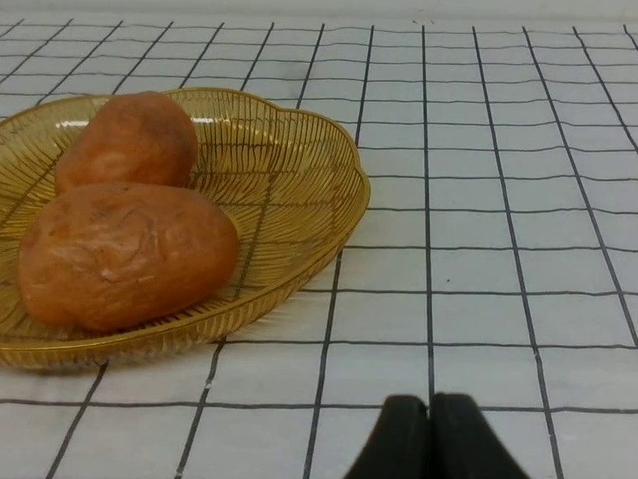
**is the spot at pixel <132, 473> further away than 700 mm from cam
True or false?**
false

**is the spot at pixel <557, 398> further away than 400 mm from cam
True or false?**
false

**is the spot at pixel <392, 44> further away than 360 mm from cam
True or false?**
true

